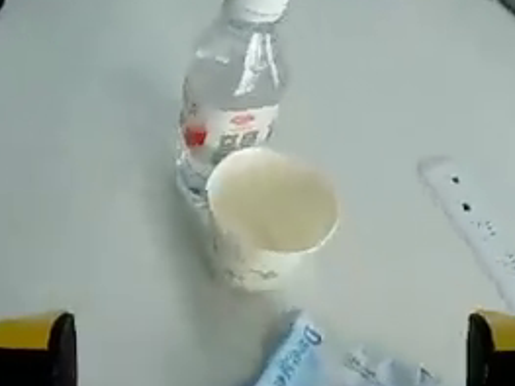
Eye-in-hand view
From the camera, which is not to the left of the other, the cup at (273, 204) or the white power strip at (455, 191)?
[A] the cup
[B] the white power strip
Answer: B
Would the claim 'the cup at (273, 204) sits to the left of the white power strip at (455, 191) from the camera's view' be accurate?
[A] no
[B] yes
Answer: B
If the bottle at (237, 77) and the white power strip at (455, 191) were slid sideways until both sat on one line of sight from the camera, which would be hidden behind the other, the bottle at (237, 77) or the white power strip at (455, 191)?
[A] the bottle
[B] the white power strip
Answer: B
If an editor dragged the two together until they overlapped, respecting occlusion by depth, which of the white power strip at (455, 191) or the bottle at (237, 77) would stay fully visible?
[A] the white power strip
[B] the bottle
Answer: B
